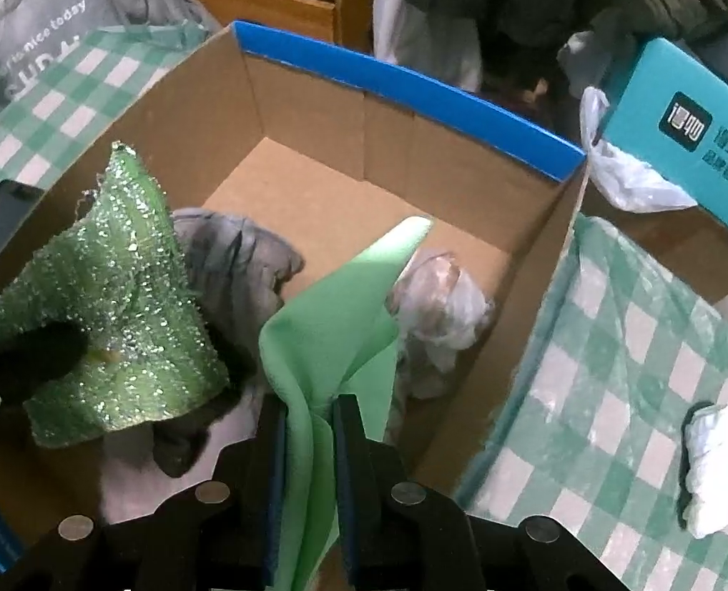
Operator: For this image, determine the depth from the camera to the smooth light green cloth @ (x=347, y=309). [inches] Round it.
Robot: 5 in.
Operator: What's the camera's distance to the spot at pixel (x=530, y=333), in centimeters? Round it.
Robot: 15 cm.
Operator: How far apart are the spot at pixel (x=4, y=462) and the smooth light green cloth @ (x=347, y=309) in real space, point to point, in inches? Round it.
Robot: 9 in.
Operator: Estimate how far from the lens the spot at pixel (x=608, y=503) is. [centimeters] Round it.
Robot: 23 cm.
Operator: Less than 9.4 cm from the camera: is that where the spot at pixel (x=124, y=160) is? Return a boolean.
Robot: False
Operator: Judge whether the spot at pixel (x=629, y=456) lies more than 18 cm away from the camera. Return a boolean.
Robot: True
